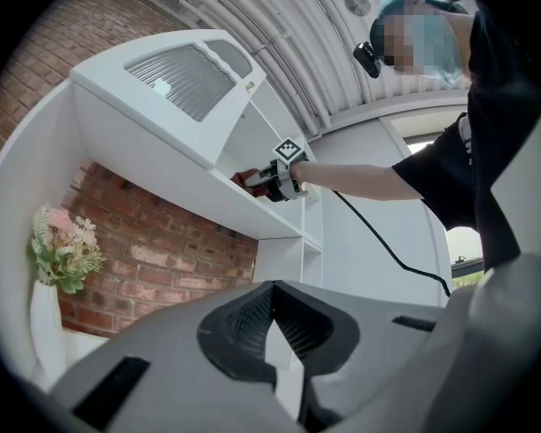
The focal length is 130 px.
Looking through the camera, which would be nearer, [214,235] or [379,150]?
[214,235]

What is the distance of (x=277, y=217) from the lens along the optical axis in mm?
377

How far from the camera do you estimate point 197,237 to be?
477mm

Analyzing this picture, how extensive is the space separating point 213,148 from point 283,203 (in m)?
0.441

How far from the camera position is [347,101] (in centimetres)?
119.6

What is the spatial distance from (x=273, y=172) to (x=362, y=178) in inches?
8.72

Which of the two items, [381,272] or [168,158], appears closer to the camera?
[168,158]

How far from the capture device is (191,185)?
0.262 metres

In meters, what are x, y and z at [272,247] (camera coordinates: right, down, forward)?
(0.008, 0.136, 0.575)

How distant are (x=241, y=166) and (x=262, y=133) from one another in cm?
21.3

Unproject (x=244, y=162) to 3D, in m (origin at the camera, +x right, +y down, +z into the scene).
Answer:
(-0.124, -0.262, 0.612)

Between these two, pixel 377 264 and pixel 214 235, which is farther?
pixel 377 264

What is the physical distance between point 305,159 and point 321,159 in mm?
1299

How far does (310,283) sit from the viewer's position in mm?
664

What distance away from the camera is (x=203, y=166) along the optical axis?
0.207 m

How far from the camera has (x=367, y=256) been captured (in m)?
0.843

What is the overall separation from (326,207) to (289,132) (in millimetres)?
746

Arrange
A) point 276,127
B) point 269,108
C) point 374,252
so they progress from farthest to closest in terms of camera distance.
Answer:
point 374,252 > point 276,127 > point 269,108

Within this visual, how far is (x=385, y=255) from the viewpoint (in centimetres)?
76.7

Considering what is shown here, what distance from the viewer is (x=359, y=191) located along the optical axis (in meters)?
0.282

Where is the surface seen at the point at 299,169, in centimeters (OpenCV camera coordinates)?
(7.5, -12.1, 32.7)

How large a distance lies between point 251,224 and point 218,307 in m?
0.387

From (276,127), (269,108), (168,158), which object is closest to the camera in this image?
(168,158)
